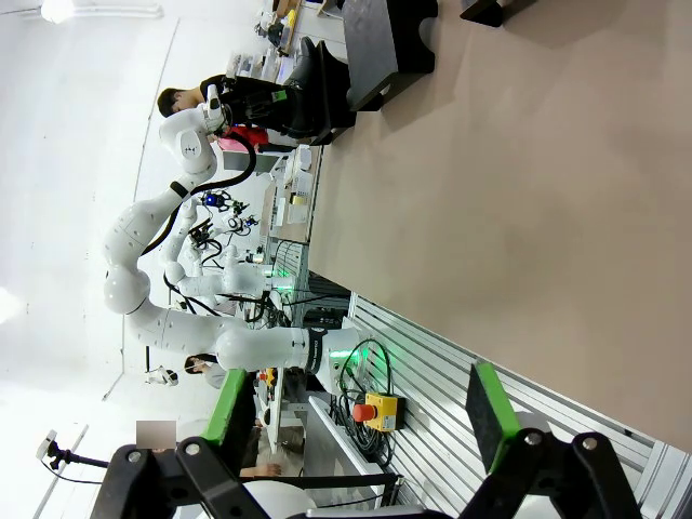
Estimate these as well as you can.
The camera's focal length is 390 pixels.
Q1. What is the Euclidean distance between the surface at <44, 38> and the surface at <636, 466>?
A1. The distance is about 21.8 feet.

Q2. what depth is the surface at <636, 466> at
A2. It's about 0.9 feet away.

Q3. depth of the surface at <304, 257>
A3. I'd estimate 6.9 feet.

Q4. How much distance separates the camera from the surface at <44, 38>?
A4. That's 11.9 feet.

